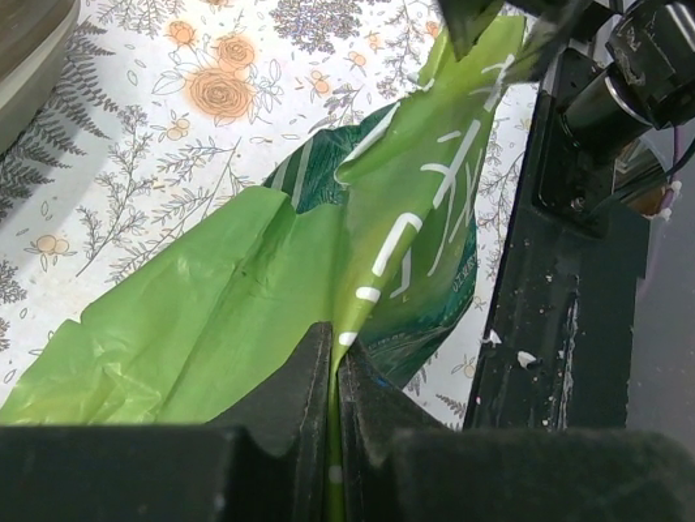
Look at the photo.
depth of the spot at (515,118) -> 0.45 meters.
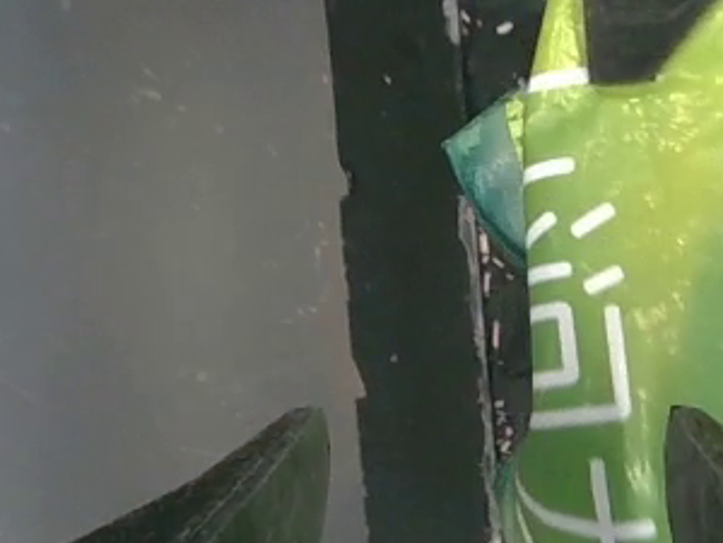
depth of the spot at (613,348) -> 0.17 meters.
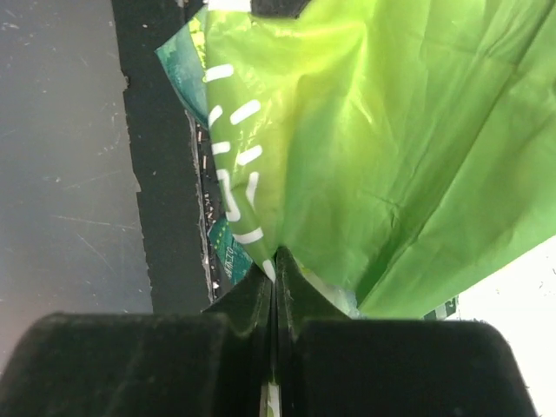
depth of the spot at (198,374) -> 0.03 meters.
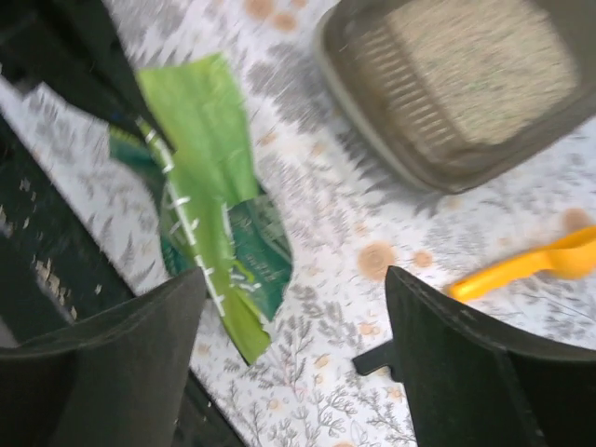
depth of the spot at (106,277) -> 0.41 meters.
